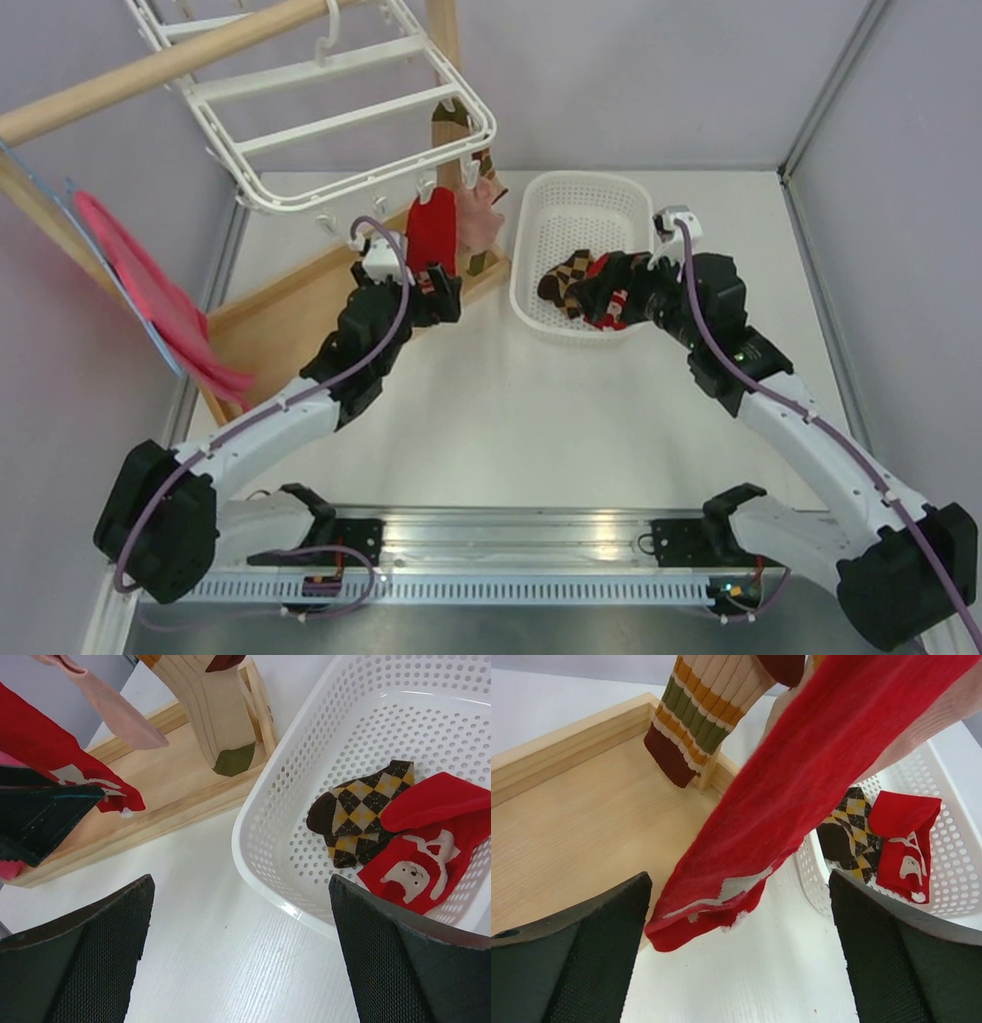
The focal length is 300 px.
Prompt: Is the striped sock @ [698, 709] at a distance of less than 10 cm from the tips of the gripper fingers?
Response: no

